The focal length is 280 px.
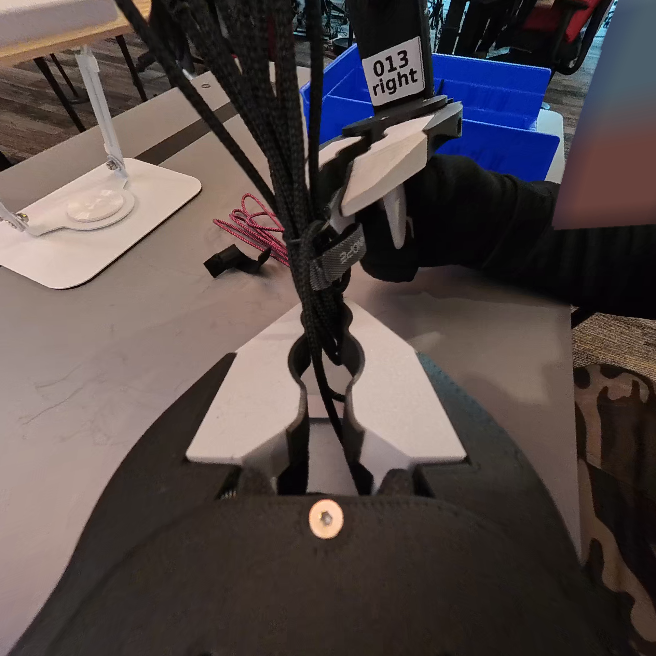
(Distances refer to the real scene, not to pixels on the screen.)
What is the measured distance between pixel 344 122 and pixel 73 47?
10.16 inches

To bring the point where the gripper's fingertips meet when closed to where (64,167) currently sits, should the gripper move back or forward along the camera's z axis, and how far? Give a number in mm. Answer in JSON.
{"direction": "forward", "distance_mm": 255}

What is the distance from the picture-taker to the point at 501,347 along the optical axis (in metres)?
0.259

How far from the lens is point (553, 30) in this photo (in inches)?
60.33

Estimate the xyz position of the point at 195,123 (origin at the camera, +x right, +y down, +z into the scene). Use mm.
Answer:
(-237, -366, 493)

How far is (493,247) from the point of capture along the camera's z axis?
0.266 m

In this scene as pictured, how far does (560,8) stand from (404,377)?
98.97 inches

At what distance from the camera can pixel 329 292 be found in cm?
11.7

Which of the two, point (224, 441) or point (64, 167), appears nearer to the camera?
point (224, 441)

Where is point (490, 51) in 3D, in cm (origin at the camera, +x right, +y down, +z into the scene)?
(101.6, -172.4, 171.7)

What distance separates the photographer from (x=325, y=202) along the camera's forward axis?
135mm

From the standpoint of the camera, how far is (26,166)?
1.331ft

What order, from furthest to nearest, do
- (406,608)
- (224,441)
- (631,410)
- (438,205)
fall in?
(631,410), (438,205), (224,441), (406,608)

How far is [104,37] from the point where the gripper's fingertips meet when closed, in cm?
34.7

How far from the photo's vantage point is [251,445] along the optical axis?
6.6 cm

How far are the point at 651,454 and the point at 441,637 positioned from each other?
0.330 metres

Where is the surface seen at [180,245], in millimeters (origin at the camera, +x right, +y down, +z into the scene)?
(-174, -98, 324)

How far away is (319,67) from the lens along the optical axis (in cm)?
8.0

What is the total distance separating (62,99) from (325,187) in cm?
176.4

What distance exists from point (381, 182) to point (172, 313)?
0.780ft

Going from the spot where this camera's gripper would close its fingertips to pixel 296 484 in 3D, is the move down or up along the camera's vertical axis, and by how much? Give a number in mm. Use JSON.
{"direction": "down", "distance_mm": 126}

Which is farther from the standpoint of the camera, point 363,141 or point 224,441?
point 363,141

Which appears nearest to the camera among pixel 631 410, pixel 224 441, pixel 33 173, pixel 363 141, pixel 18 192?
pixel 224 441

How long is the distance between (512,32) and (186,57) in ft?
7.859

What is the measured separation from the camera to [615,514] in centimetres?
22.0

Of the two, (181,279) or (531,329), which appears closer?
(531,329)

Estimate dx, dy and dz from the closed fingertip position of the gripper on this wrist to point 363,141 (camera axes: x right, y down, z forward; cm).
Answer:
(2.2, -9.8, 1.5)
